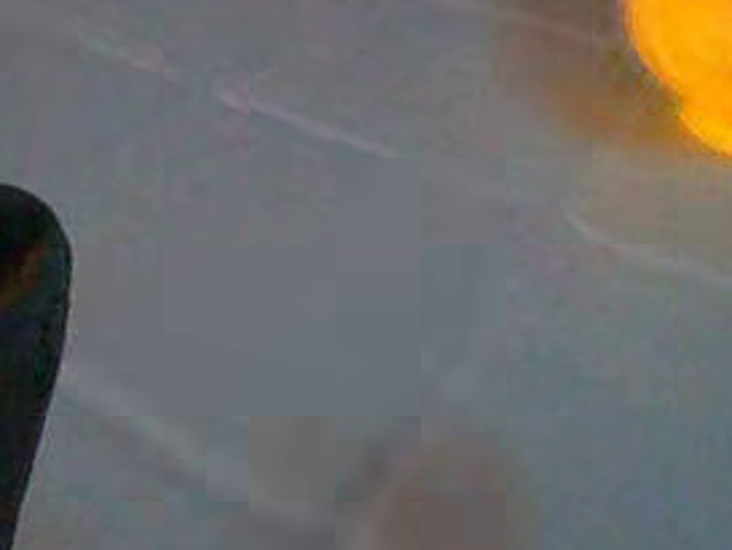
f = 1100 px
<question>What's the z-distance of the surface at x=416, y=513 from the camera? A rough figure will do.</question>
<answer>roughly 171 millimetres</answer>
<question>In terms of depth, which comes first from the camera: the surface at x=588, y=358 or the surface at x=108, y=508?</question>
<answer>the surface at x=108, y=508</answer>
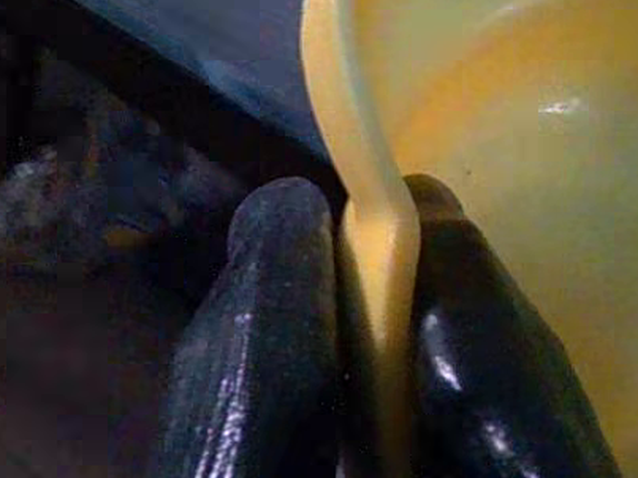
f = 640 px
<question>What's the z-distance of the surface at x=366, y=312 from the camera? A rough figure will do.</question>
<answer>roughly 68 millimetres</answer>
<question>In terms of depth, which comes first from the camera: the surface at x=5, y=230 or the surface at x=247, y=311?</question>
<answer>the surface at x=247, y=311</answer>
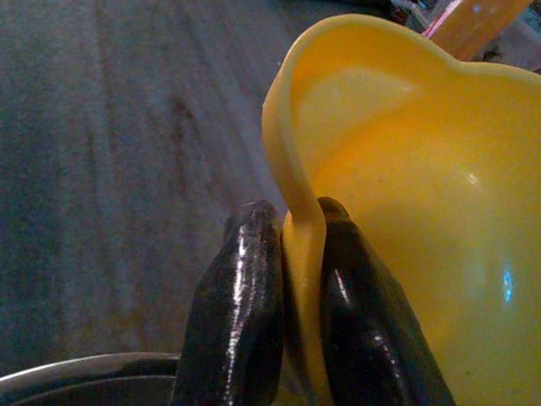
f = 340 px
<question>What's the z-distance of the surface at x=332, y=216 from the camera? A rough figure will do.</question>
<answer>roughly 72 millimetres</answer>
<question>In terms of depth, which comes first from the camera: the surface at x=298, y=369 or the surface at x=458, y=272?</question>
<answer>the surface at x=298, y=369</answer>
